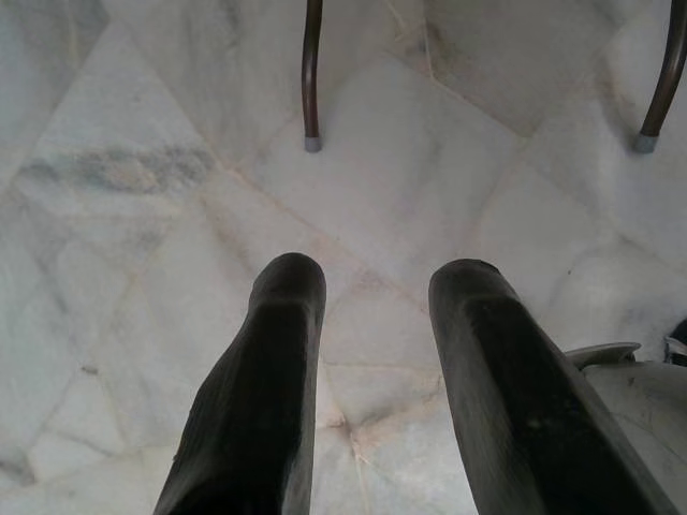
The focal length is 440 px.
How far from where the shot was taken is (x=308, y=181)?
69.5 centimetres

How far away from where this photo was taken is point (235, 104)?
724 mm

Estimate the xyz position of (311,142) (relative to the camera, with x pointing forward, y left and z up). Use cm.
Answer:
(67.0, 5.0, 17.5)

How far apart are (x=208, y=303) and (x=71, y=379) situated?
30.5cm

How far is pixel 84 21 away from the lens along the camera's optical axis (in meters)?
0.80

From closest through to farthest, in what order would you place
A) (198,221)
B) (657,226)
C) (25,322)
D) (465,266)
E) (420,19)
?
(465,266) < (657,226) < (420,19) < (198,221) < (25,322)

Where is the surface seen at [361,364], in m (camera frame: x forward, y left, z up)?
(0.675, -0.025, -0.165)

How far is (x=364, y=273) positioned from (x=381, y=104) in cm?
26.0

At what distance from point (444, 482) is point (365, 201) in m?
0.44

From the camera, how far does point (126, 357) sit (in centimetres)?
76.4

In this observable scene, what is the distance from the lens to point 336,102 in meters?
0.69

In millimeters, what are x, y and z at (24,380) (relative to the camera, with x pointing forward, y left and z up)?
(805, 588, -227)

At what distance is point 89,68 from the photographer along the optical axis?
0.79 meters

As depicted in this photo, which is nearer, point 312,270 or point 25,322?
point 312,270

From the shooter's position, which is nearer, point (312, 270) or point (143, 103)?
point (312, 270)

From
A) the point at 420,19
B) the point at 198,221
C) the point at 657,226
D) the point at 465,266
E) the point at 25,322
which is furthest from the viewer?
the point at 25,322

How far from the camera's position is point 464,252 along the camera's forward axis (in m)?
0.65

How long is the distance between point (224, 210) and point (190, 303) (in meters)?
0.17

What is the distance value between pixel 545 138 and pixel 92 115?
76.2 cm

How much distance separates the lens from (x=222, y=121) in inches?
28.67

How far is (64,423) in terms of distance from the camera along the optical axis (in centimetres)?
78.9

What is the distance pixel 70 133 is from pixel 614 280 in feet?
3.05

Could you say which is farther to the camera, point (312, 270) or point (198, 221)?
point (198, 221)
